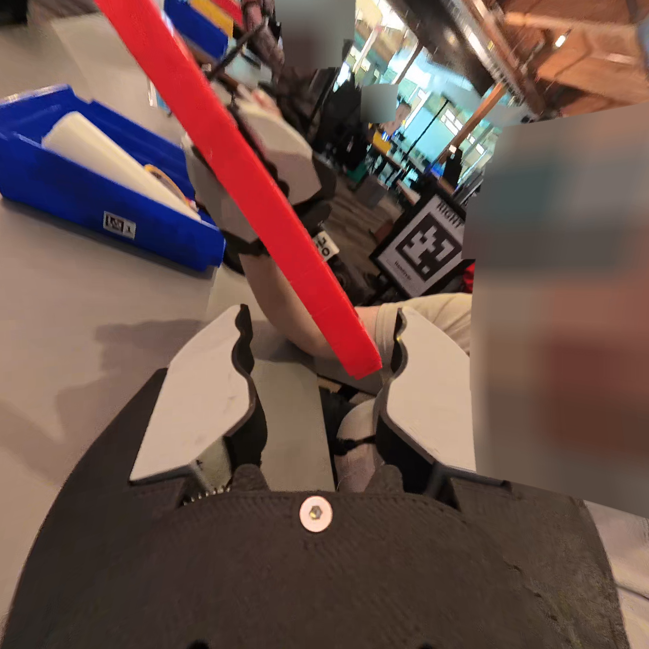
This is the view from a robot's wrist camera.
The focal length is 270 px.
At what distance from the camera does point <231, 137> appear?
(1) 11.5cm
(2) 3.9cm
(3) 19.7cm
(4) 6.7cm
1
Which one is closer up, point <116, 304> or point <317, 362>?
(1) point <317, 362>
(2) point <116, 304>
2
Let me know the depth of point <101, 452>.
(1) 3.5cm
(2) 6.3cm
2
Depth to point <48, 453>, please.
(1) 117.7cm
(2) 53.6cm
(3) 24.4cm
3
